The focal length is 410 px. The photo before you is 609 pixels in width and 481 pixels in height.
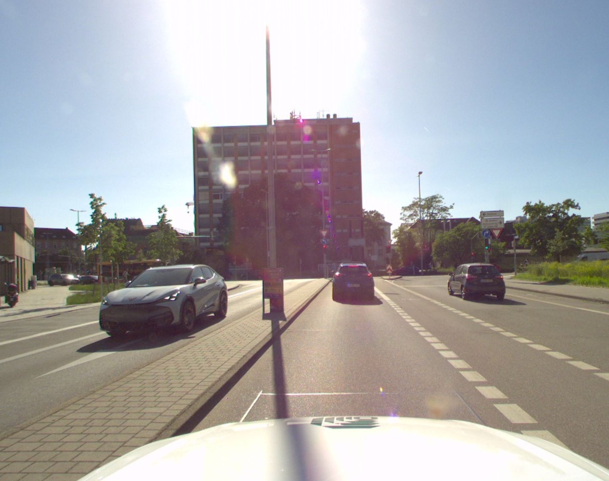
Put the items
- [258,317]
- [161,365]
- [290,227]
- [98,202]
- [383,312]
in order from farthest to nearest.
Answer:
[290,227] → [98,202] → [383,312] → [258,317] → [161,365]

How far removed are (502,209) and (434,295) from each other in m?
15.2

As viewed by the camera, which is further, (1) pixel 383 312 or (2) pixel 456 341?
(1) pixel 383 312

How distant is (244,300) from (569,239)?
56.8 m

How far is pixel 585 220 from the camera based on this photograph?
63.1 meters

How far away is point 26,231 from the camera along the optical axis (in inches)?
1718

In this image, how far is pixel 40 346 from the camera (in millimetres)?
9010

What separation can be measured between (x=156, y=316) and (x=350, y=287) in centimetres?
876

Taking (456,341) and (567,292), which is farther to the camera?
(567,292)

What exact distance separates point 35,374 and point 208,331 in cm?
310

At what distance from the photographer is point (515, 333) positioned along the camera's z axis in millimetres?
8468

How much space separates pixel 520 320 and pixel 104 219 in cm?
2250

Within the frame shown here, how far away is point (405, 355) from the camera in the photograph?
6662mm

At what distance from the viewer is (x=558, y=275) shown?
85.2 ft

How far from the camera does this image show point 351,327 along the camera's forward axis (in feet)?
32.1

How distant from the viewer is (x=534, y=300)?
51.0 feet

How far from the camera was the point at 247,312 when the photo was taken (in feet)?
43.6

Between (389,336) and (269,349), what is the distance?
261 centimetres

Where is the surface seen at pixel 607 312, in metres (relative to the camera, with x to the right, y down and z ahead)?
(9.15, 2.14, 11.50)

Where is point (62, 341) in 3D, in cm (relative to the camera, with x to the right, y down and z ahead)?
(-535, 225, 954)

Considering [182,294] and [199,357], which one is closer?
[199,357]

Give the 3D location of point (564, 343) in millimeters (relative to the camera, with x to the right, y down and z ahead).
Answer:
(4977, 1940, 7343)

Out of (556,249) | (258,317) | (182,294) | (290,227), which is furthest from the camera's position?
(290,227)
